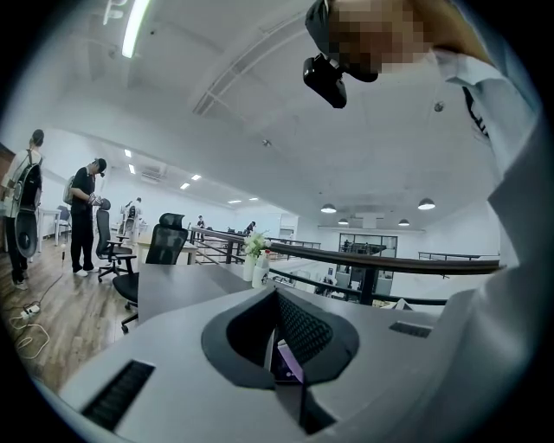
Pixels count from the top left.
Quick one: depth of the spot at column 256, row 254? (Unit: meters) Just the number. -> 0.775
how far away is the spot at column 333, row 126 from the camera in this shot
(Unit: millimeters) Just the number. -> 2497
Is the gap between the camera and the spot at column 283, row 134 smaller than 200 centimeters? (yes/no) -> No.
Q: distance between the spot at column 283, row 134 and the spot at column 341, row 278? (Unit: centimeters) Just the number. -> 886.8
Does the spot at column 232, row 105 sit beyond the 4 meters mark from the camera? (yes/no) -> No.
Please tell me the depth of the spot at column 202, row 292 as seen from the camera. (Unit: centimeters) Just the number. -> 54.0
